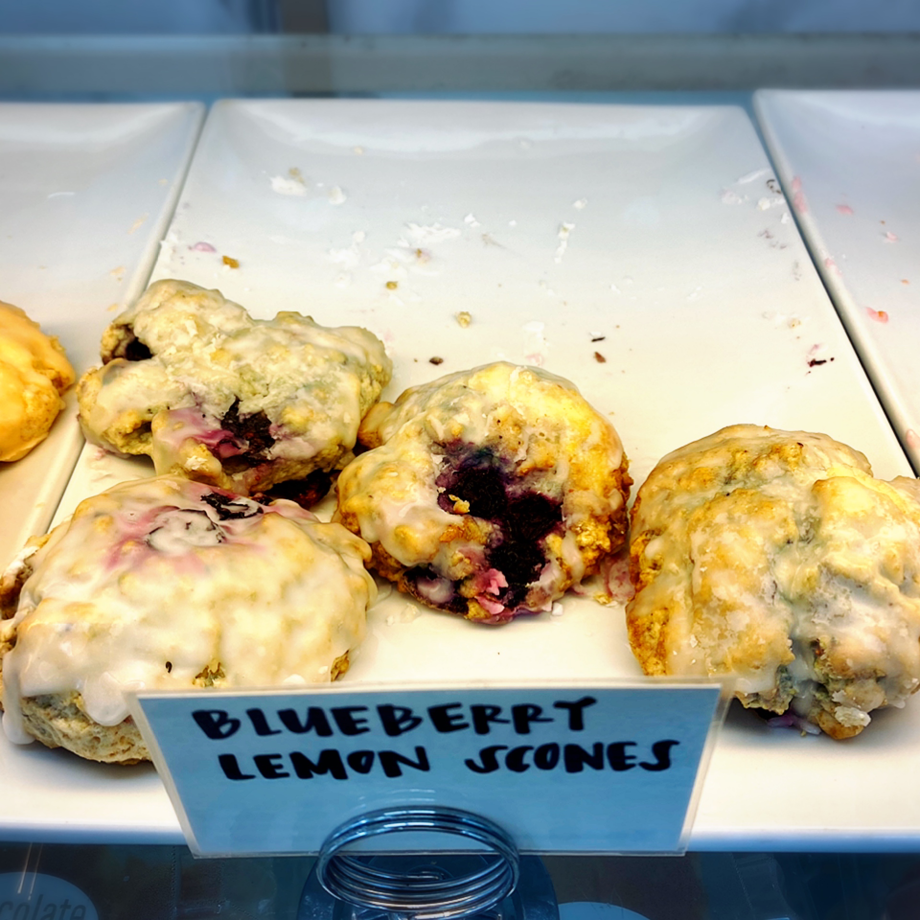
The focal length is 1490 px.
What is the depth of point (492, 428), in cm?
43.9
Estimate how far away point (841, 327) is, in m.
0.518
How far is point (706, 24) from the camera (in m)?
0.572
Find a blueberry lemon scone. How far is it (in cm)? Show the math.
Location: (229, 391)
Edge pixels: (83, 377), (373, 402)
Size in the image = sqrt((373 - 83)**2 + (402 - 377)**2) = 291 px
True size ~ 9.0 cm
Distance from the camera = focal length * true size / size in the image = 1490 * 9.0 / 291 = 46.1 cm
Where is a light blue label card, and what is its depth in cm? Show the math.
Location: (436, 759)
Edge pixels: (155, 759), (703, 764)
Size in the image = sqrt((703 - 155)**2 + (764 - 759)**2) = 548 px
True size ~ 12.2 cm
Distance from the camera = focal length * true size / size in the image = 1490 * 12.2 / 548 = 33.2 cm
